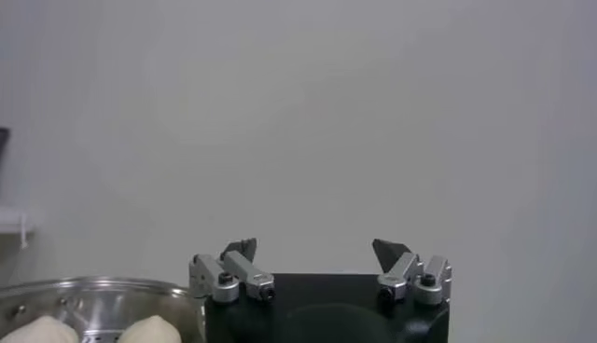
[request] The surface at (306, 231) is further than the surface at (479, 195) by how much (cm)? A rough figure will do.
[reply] 7
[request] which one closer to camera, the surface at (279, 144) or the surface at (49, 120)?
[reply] surface at (279, 144)
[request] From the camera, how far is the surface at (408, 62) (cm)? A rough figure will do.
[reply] 55
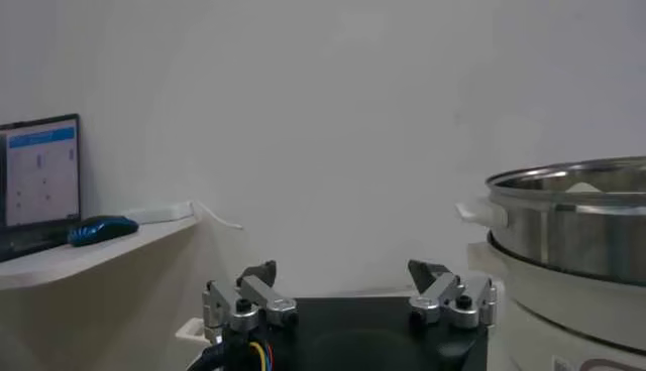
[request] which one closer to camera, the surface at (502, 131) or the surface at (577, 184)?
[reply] surface at (577, 184)
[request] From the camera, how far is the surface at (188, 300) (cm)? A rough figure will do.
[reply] 73
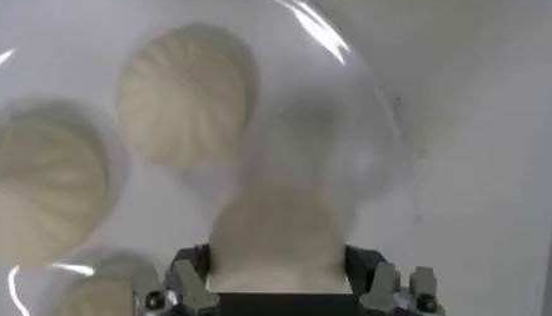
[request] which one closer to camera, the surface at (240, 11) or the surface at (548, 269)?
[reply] surface at (240, 11)
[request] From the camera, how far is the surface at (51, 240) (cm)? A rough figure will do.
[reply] 23
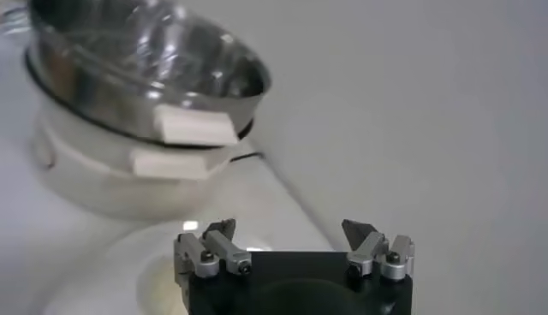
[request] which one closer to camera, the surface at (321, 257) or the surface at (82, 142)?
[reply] surface at (321, 257)
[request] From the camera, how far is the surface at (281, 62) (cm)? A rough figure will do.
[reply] 62
